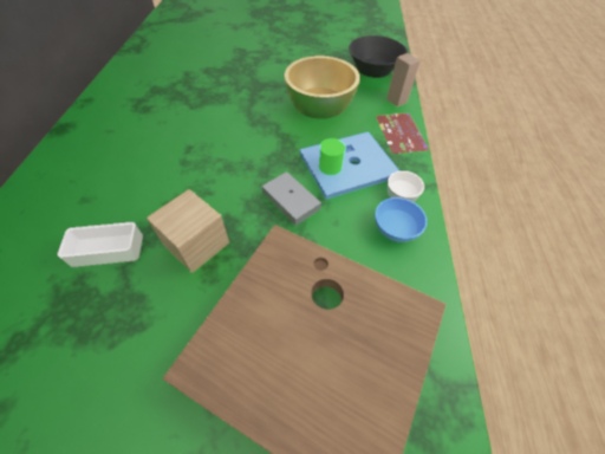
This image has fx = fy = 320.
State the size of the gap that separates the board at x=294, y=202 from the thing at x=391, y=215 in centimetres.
6
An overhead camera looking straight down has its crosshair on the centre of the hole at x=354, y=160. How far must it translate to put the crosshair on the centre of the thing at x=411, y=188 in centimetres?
7
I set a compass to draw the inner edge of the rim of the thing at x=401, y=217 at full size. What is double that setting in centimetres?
5
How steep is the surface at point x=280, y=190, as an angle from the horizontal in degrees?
0
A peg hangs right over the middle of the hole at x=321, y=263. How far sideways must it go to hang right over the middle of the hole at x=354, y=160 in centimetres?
17
